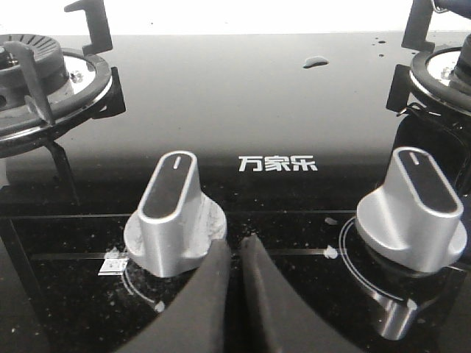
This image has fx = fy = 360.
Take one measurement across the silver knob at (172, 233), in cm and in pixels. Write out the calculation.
Actual size ≈ 4.0 cm
Opposite edges: (152, 274), (199, 183)
Size in the image = √((199 - 152)² + (274 - 183)²) = 102 px
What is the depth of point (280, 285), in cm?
8.4
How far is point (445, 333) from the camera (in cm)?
13.3
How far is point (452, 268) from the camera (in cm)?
15.6
